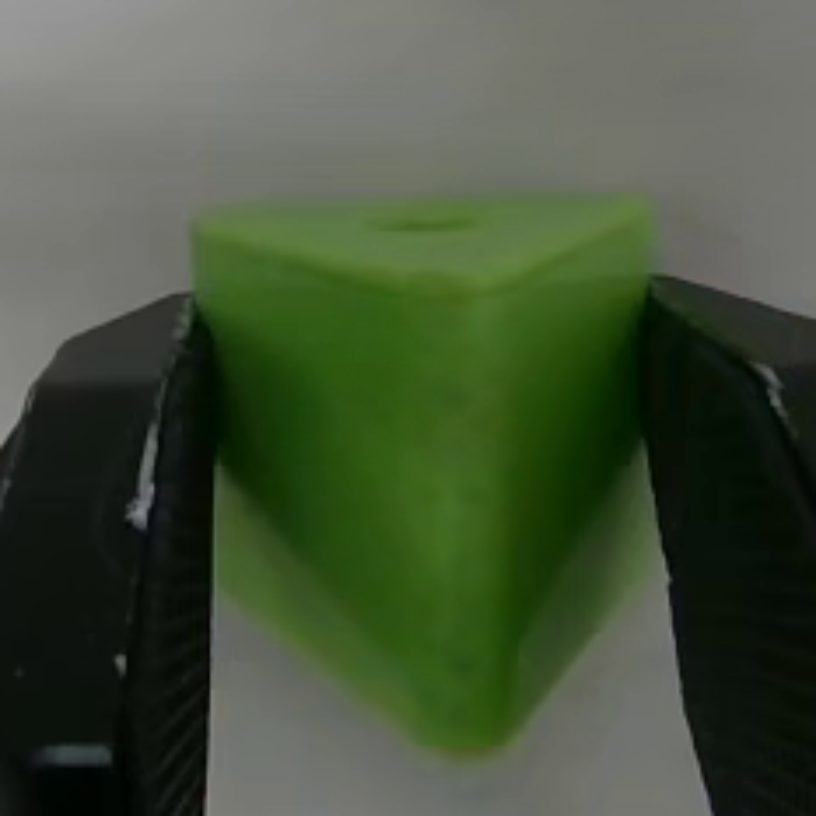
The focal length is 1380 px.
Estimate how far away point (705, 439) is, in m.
0.080
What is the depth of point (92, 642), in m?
0.062
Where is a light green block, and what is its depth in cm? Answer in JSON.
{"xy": [425, 422], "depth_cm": 7.9}
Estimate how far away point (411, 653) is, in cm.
8.4
